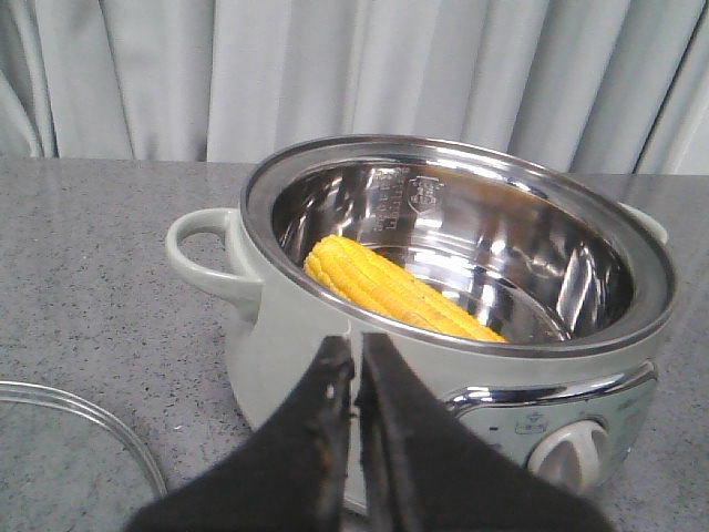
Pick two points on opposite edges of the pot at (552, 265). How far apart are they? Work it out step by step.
True size ≈ 23.5 cm
Edges: (166, 246), (657, 345)
Size in the image = √((657 − 166)² + (345 − 246)²) = 501 px
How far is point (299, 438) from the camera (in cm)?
7.2
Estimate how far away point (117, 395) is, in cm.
34.3
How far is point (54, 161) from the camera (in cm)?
60.2
